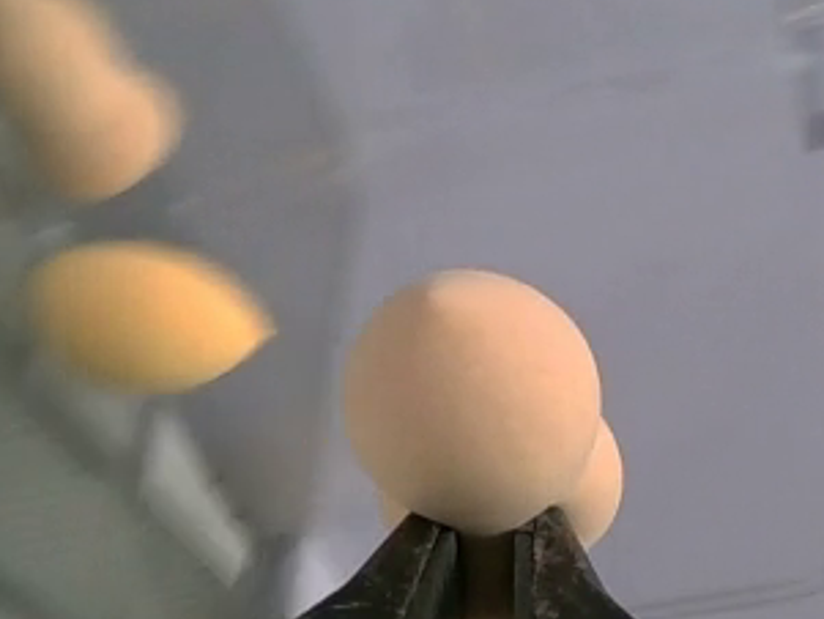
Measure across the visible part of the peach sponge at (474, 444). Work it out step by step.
Physical size ~ 3.1 cm
Edge pixels: (385, 508), (595, 359)
Apparent size = sqrt((595 - 385)**2 + (508 - 359)**2) = 257 px
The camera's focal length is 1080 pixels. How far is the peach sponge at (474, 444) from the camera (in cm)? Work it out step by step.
Depth = focal length * physical size / apparent size = 1080 * 3.1 / 257 = 13.0 cm
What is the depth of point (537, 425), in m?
0.124
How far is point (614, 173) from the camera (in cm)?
34.6
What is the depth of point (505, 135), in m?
0.350
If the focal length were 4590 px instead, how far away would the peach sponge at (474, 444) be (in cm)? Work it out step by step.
Depth = focal length * physical size / apparent size = 4590 * 3.1 / 257 = 55.4 cm
